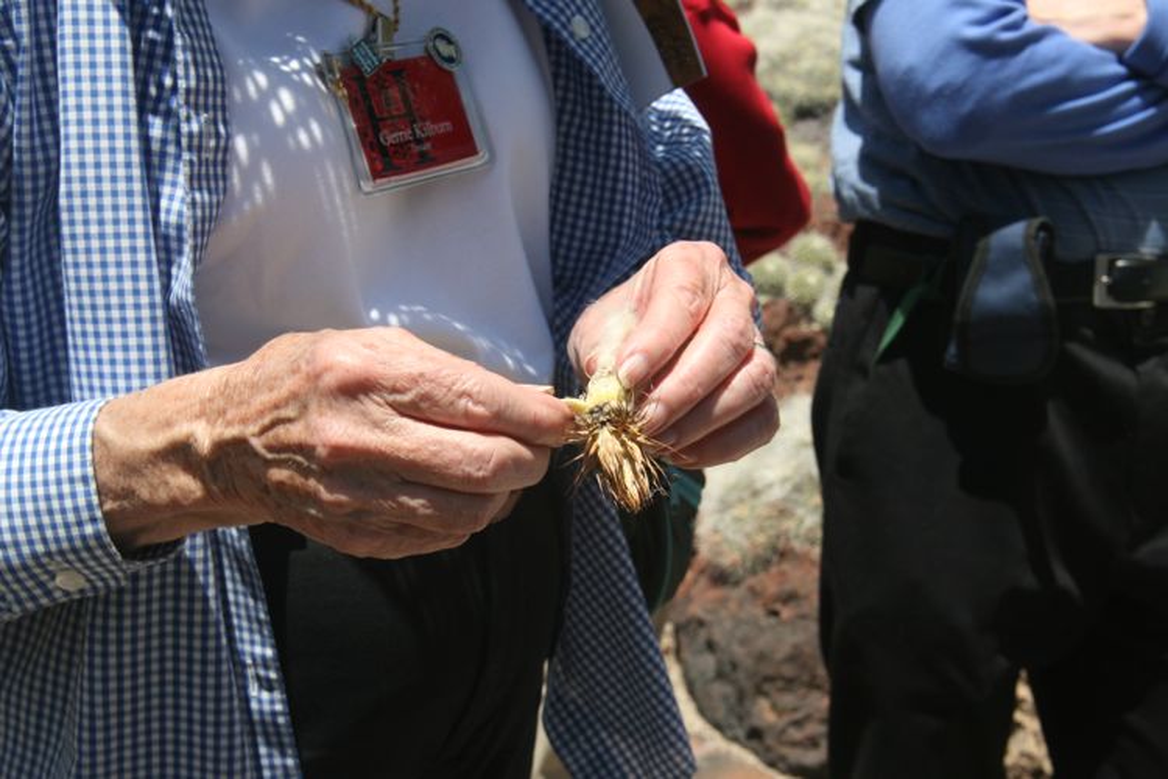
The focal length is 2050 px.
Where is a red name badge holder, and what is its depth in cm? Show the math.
Position in the image: (405, 109)
Edge pixels: (357, 42), (452, 172)
Span in pixels = sqrt((452 - 357)**2 + (172 - 42)**2) = 161 px
Actual span ~ 10.5 cm
Distance = focal length * actual span / span in pixels = 2050 * 10.5 / 161 = 133.7 cm
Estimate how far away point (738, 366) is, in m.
1.281
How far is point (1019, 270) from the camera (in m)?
1.762
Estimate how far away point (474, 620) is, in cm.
136.9
